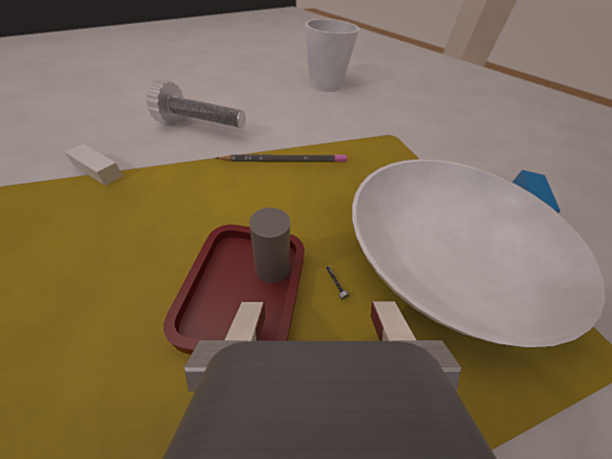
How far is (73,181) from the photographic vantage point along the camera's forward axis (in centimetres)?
25.5

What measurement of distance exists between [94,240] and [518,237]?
0.34m

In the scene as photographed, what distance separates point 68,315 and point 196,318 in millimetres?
82

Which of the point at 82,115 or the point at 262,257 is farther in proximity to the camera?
the point at 82,115

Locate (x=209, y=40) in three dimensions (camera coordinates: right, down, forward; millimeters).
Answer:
(-202, -397, 566)

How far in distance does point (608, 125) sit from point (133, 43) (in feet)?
2.75

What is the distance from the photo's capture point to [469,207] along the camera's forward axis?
248mm

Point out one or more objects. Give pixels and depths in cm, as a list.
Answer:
- pencil (285, 158): 29.2 cm
- tray (227, 288): 18.9 cm
- block (94, 163): 25.0 cm
- cup (329, 52): 38.4 cm
- bolt (342, 293): 18.9 cm
- bowl (477, 253): 22.4 cm

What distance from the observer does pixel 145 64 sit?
0.46m

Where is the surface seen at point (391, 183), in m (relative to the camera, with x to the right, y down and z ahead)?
(0.077, -0.042, 0.244)

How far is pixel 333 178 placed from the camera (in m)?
0.28

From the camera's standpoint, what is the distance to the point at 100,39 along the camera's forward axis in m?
0.53

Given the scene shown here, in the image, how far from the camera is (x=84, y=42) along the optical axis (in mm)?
509

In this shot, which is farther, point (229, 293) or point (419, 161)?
point (419, 161)

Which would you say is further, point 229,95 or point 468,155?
point 229,95

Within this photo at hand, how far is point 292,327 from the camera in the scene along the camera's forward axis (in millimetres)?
177

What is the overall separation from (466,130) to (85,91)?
53.8 cm

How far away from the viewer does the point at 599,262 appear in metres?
0.23
